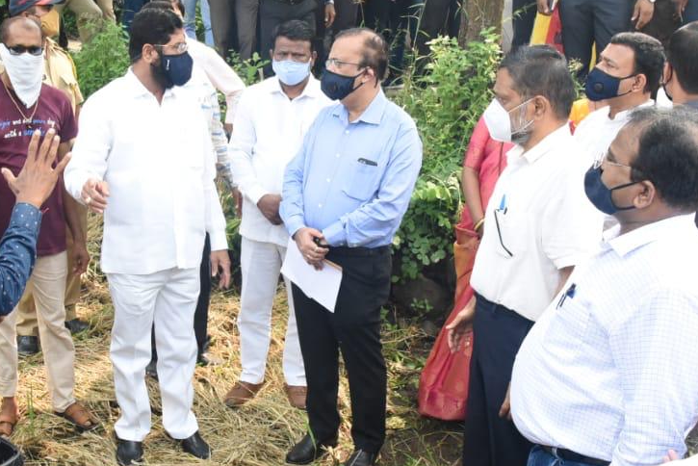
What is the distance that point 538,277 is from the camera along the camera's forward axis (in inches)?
128

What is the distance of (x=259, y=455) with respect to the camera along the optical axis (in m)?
4.40

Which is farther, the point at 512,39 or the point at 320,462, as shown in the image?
the point at 512,39

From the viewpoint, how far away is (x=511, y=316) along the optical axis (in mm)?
3321

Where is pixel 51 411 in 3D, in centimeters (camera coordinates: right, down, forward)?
(-158, 95, 458)

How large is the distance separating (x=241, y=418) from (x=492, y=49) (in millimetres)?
2919

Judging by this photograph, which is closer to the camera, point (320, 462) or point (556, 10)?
point (320, 462)

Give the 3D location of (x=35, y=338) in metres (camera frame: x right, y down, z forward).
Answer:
(-1.91, 0.64, 5.26)

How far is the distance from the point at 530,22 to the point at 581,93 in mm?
2131

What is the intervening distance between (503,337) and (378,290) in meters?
0.91

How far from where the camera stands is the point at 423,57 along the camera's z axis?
23.9 feet

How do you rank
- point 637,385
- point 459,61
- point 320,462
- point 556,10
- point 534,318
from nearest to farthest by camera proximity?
point 637,385, point 534,318, point 320,462, point 459,61, point 556,10

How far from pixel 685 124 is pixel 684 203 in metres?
0.21

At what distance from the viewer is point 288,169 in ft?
14.2

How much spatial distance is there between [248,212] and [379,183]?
38.1 inches

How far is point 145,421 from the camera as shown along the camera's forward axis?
4.24 meters

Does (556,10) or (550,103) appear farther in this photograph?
(556,10)

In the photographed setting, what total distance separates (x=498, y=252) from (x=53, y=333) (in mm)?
2383

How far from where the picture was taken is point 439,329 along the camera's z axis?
18.0 ft

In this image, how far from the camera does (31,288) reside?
4.70 meters

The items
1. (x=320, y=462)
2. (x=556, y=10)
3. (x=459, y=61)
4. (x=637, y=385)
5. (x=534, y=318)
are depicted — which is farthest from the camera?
(x=556, y=10)

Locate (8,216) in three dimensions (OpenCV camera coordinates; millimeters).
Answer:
(-1729, -87, 4398)

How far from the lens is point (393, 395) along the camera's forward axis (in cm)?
493
